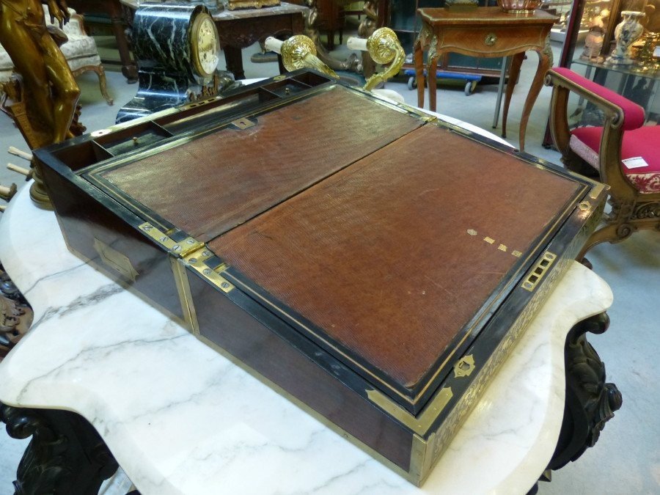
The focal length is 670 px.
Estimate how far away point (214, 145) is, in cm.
82.4
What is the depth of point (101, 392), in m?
0.647
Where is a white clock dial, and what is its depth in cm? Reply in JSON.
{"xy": [205, 45], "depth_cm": 117.4}
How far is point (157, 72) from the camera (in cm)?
123.0
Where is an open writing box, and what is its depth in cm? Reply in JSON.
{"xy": [330, 246], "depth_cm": 68.8}
